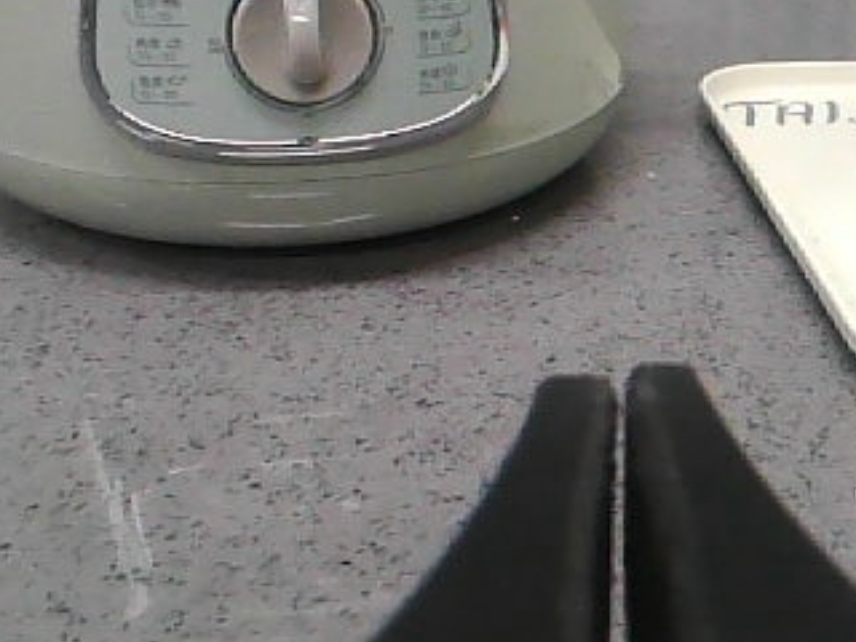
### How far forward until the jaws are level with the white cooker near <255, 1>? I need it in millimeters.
Roughly 255 mm.

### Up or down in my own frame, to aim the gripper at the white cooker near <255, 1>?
Move the gripper down.

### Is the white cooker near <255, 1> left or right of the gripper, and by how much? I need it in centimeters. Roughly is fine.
Should be 9 cm left.

